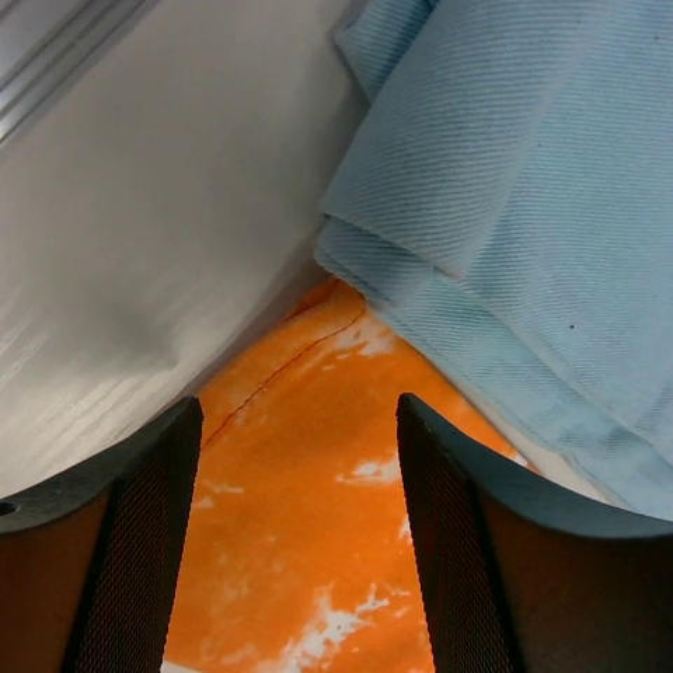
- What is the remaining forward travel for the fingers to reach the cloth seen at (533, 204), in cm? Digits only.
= 5
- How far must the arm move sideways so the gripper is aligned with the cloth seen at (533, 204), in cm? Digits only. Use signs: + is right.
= 7
